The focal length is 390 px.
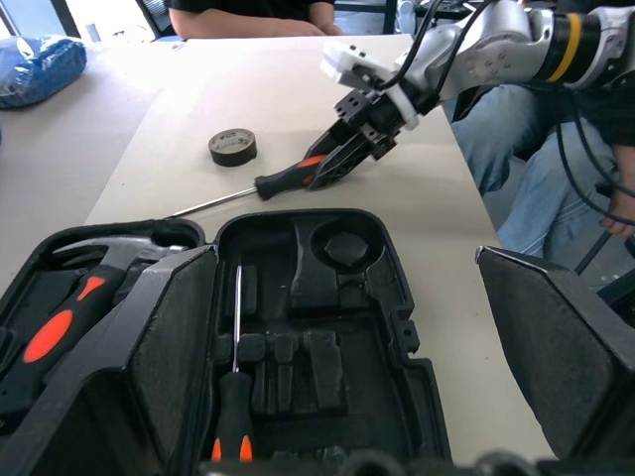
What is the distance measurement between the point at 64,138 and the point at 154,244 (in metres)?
0.279

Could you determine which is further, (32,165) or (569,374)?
(32,165)

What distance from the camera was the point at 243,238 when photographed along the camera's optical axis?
0.328 m

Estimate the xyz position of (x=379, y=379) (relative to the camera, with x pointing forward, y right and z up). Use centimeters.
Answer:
(24.9, 4.0, -8.8)

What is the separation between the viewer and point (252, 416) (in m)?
0.227

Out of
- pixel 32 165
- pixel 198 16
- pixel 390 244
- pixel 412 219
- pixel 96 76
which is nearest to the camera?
pixel 390 244

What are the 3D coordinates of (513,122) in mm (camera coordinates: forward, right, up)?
(885, 448, 271)

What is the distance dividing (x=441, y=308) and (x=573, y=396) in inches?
9.09

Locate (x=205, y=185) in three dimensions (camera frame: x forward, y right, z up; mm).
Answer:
(408, -115, 58)

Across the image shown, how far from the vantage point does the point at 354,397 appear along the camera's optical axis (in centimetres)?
24.1

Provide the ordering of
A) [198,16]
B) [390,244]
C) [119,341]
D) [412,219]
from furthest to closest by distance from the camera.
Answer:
[198,16] → [412,219] → [390,244] → [119,341]

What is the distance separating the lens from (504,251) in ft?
0.318

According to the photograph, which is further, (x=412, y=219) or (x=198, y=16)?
(x=198, y=16)

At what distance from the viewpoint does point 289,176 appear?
380mm

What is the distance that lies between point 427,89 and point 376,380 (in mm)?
247

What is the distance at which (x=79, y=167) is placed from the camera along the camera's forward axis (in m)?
0.441

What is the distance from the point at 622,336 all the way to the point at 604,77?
36.8cm

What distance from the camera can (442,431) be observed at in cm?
20.5

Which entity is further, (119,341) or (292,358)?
(292,358)

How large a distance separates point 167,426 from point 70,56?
0.692 m

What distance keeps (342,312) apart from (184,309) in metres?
0.210

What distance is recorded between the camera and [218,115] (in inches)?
19.90

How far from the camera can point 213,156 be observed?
42.8 cm
